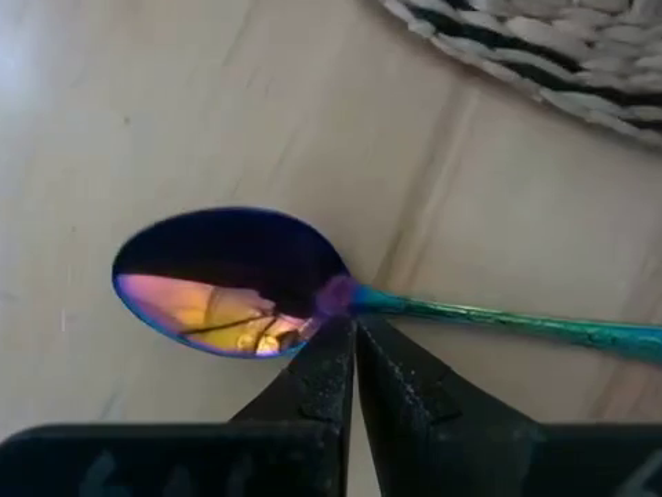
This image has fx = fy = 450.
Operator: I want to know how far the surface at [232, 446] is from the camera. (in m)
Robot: Approximately 0.035 metres.
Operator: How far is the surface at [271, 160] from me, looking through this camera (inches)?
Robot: I'd say 4.8 inches.
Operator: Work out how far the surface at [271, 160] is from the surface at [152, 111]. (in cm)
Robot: I get 3.7 centimetres.
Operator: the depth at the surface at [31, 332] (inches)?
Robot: 4.8 inches.
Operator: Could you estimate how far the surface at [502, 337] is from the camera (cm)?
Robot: 11.4 centimetres.
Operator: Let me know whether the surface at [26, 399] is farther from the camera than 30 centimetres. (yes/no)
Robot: no
